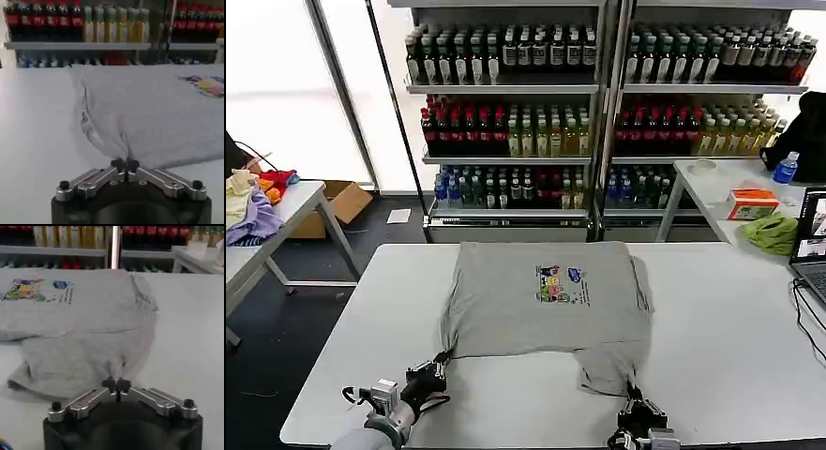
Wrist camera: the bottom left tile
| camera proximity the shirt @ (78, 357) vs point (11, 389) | point (11, 389) |
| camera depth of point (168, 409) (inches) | 5.3 |
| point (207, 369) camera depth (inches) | 10.2 |
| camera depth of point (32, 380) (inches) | 8.7 |
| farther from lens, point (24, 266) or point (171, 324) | point (24, 266) |
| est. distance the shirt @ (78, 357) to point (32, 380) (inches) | 2.5 |
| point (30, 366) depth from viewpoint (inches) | 9.3 |
